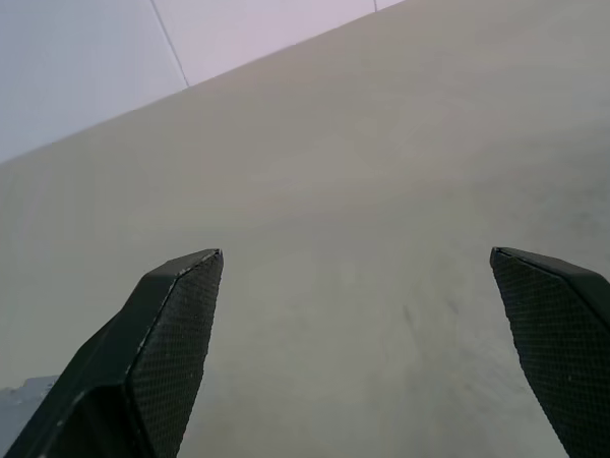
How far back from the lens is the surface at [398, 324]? From the lens, the surface at [398, 324] is about 180 mm away.
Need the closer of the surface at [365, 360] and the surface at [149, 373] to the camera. Between the surface at [365, 360] and the surface at [149, 373], the one more in the foreground is the surface at [149, 373].
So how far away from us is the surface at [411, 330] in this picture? From the lens, the surface at [411, 330] is about 175 mm away.
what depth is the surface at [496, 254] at The surface at [496, 254] sits 101 mm from the camera.
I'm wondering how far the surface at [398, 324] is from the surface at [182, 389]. A string stretched from the surface at [182, 389] to the surface at [398, 324] would measure 124 mm.
